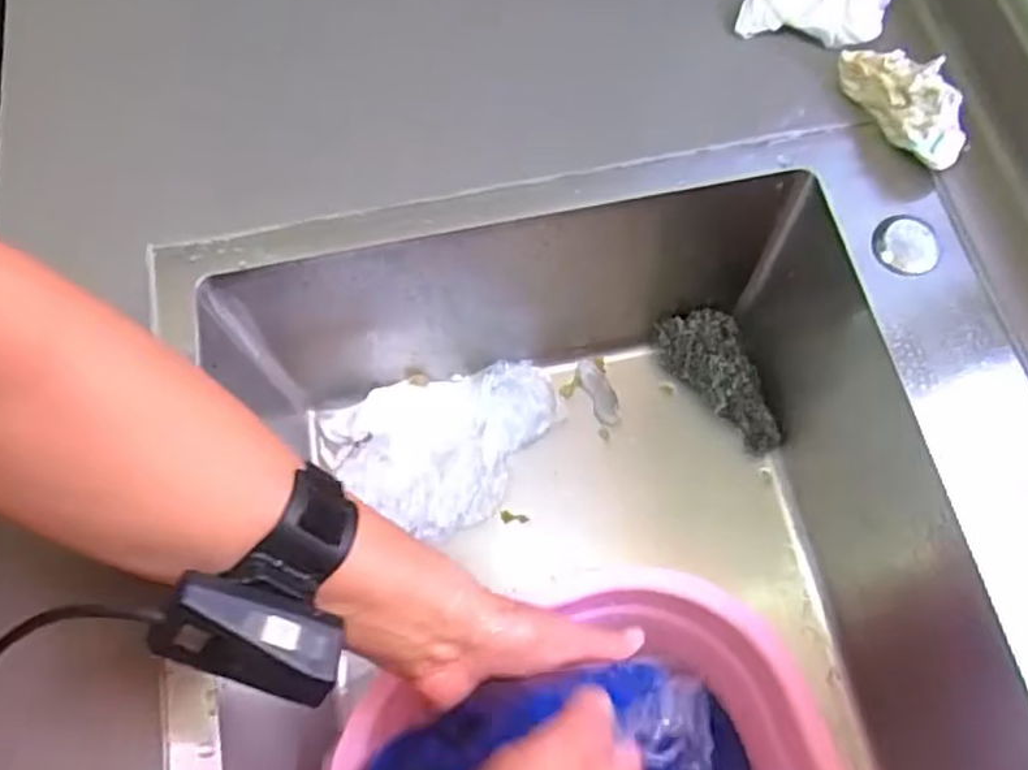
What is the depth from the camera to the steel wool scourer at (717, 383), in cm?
60.0
